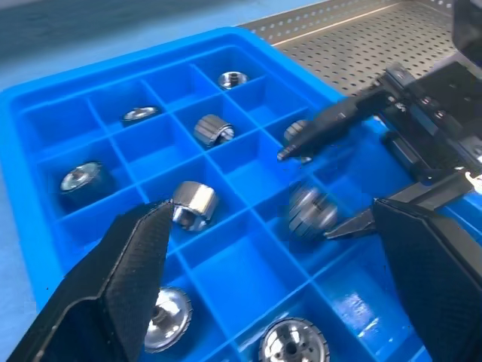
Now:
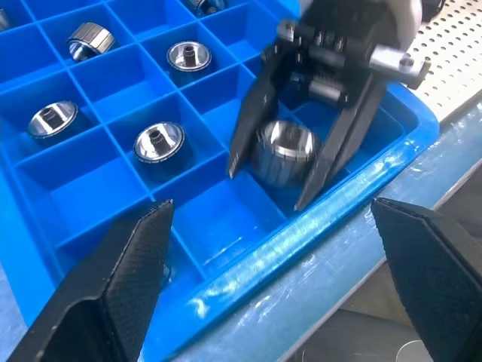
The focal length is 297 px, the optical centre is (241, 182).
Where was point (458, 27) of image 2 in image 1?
out of view
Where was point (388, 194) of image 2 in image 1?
out of view
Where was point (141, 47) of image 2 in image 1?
[253, 216]
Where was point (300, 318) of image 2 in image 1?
out of view
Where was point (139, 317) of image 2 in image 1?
on the gripper
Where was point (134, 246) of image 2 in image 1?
on the gripper
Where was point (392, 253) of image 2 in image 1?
on the gripper
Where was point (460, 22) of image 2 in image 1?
out of view
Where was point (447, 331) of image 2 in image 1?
on the gripper
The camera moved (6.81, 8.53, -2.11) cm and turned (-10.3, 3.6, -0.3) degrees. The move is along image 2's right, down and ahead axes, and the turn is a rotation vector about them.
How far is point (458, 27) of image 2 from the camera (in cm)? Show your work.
Same point in image 1: out of view, so can't triangulate
Depth ≈ 32.9 cm
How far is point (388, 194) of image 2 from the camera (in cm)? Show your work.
Same point in image 1: out of view, so can't triangulate
Depth ≈ 21.3 cm
